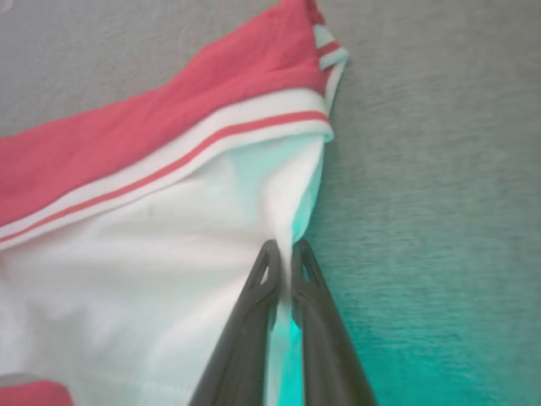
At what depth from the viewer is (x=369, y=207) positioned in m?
0.102

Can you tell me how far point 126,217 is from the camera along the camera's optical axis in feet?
0.386

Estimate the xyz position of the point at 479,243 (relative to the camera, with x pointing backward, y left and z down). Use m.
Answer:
(-0.088, -0.070, 0.013)

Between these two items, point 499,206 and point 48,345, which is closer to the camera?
point 499,206

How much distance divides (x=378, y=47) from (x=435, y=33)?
23 mm

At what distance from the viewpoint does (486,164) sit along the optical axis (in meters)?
0.094

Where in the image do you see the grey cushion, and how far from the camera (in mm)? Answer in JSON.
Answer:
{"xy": [484, 141], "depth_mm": 97}

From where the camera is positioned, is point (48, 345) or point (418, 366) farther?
point (48, 345)

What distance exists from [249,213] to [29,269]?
11.1 cm

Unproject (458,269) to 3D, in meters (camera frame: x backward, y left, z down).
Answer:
(-0.088, -0.063, 0.022)

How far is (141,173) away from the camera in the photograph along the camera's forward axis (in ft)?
0.400

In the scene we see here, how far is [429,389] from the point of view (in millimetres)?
80

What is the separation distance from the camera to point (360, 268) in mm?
97

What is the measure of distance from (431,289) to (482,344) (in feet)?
0.072

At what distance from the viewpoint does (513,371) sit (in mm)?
76

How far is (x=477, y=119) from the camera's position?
100 mm

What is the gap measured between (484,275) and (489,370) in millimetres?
29

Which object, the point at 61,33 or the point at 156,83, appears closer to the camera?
the point at 156,83
